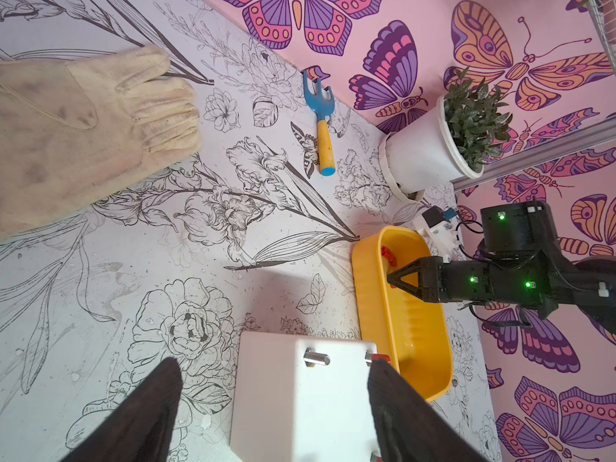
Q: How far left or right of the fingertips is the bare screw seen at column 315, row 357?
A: 3.2 cm right
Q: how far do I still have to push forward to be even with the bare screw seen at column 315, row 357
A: approx. 8.4 cm
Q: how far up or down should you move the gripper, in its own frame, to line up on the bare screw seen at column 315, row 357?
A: 10.0 cm down
